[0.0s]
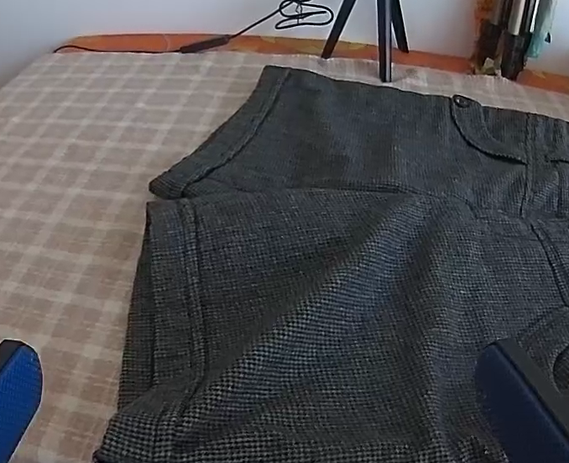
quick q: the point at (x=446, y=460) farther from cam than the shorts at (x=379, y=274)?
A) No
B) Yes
A
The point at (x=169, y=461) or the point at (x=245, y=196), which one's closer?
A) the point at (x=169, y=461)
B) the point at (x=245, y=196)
A
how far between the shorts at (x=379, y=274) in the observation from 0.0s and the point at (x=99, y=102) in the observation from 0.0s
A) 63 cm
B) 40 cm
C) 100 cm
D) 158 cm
B
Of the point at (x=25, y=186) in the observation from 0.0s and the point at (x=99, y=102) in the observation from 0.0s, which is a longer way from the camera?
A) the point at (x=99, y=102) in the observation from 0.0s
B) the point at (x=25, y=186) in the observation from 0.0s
A
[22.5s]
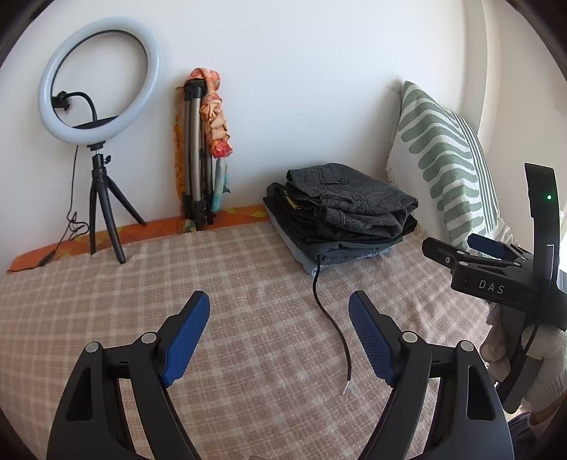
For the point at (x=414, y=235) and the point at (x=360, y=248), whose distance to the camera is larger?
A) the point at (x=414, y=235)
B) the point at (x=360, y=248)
A
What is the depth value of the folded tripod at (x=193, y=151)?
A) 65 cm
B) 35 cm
B
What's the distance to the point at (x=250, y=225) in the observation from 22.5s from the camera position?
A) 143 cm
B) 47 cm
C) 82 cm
B
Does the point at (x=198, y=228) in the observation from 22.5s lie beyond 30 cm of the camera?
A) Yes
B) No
A
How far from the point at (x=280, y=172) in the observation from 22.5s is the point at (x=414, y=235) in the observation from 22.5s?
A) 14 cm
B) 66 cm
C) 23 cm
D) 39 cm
D
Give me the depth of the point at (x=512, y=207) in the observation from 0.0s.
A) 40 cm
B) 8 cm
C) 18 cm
A
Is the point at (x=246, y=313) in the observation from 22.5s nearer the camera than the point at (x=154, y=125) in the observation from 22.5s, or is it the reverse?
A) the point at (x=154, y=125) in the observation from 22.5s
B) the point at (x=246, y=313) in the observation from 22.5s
B
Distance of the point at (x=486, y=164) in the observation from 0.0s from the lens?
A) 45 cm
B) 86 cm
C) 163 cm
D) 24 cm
A
